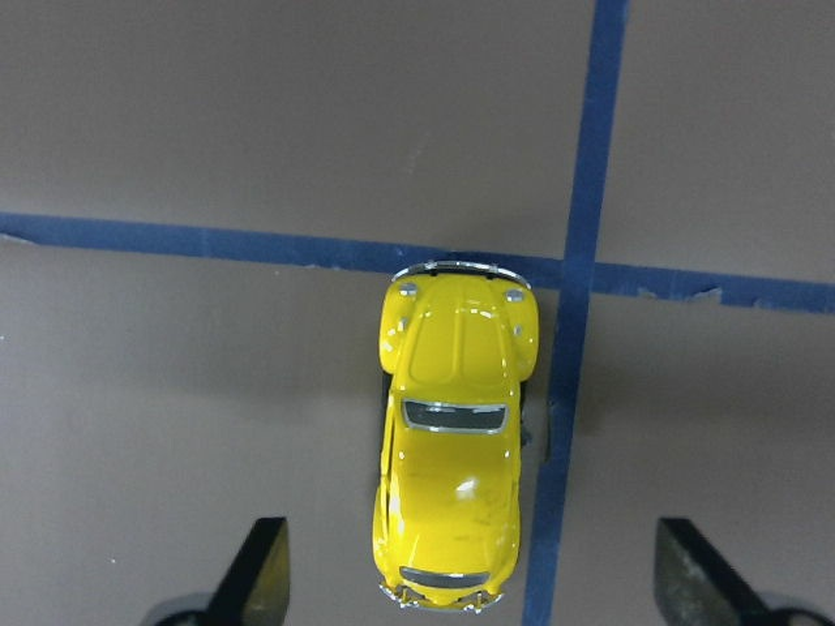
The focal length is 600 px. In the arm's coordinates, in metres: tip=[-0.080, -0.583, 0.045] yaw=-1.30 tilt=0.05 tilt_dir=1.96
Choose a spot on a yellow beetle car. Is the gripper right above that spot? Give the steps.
Yellow beetle car: at (450, 455)
Going straight down, the gripper lands at: (467, 519)
Offset right in the picture ≈ -0.004 m
Offset up in the picture ≈ 0.018 m
Picture right, in the arm's axes = (cos(yaw), sin(yaw)) = (cos(-1.30), sin(-1.30)) = (0.267, -0.964)
Picture up, in the arm's axes = (-sin(yaw), cos(yaw)) = (0.964, 0.267)
Move = offset right * picture right + offset up * picture up = -0.004 * (0.267, -0.964) + 0.018 * (0.964, 0.267) = (0.016, 0.009) m
New position = tip + move = (-0.080, -0.583) + (0.016, 0.009) = (-0.064, -0.574) m
Distance to move = sqrt(0.016^2 + 0.009^2) = 0.018 m
Lined up (within 0.02 m)? 0.018 < 0.02, so yes
